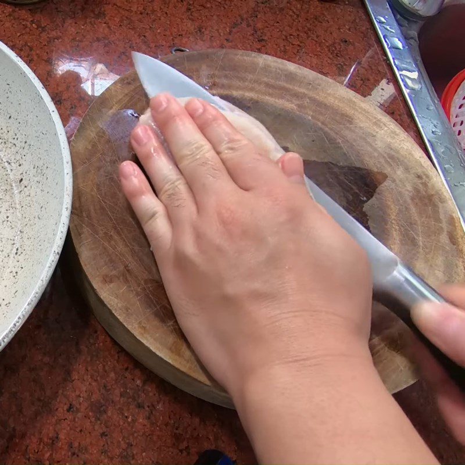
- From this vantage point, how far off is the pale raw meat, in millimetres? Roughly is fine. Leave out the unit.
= 520
